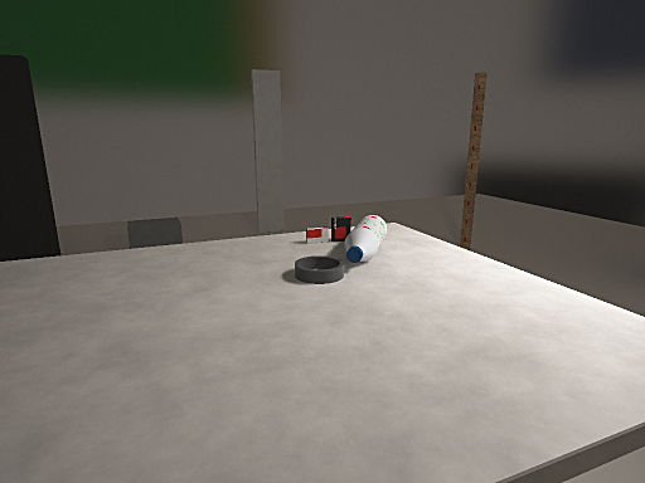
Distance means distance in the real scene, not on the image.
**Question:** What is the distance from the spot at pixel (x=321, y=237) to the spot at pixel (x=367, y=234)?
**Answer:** 19.0 cm

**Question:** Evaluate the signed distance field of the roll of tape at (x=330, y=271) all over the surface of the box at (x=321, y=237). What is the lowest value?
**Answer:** 17.1 cm

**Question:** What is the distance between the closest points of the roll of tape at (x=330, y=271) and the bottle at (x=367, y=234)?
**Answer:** 1.0 cm

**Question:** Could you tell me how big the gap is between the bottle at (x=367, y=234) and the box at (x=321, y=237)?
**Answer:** 6.9 cm

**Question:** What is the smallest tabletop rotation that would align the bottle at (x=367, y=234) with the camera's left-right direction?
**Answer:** 74 degrees

